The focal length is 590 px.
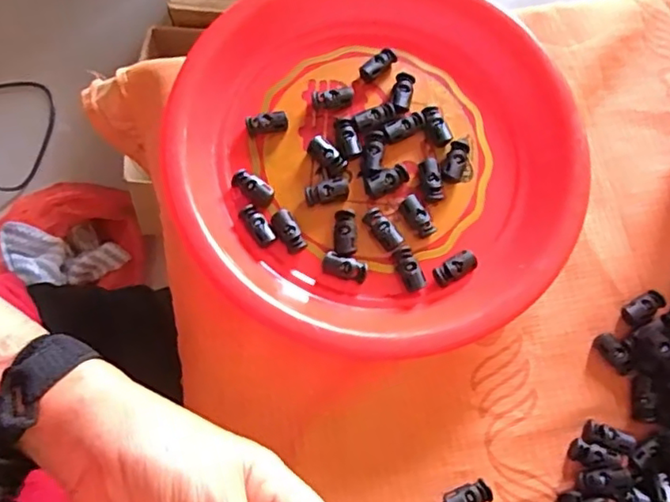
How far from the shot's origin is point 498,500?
354mm

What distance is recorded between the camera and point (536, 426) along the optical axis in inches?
14.40

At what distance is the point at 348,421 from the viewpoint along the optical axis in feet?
1.165

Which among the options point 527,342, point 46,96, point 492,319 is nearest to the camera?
point 492,319

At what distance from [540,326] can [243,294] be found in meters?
0.190

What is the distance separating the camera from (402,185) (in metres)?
0.377

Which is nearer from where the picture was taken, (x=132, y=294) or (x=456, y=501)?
(x=456, y=501)

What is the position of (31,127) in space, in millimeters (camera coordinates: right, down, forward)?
(-495, -201, 945)

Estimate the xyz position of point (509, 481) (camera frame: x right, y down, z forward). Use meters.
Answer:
(0.102, 0.135, 0.358)

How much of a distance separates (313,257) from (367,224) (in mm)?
39

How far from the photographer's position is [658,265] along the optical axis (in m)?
0.399

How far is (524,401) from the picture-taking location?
1.218 feet

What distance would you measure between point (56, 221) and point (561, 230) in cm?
72.7

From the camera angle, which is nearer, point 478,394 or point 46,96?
point 478,394

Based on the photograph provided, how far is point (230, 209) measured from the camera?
370 millimetres

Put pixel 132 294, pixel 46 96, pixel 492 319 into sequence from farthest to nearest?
pixel 46 96 > pixel 132 294 > pixel 492 319

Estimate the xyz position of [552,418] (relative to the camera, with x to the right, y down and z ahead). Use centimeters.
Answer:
(13.2, 10.1, 36.8)

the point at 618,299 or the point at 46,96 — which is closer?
the point at 618,299

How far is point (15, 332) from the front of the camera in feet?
0.923

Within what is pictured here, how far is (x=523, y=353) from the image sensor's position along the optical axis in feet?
1.242

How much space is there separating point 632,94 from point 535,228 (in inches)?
5.94

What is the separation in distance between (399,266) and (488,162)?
9.5 centimetres

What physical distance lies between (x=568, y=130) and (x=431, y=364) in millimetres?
172
